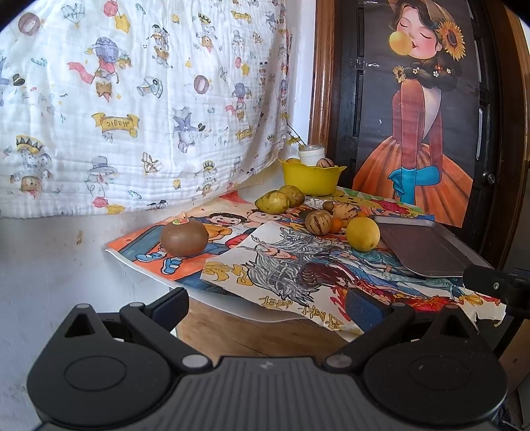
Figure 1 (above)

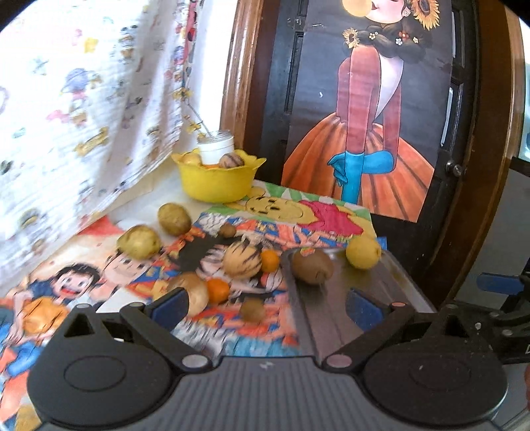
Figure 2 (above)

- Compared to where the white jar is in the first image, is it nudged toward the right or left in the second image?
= left
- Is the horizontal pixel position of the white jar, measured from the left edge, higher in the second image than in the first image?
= no
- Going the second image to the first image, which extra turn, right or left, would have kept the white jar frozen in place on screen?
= right
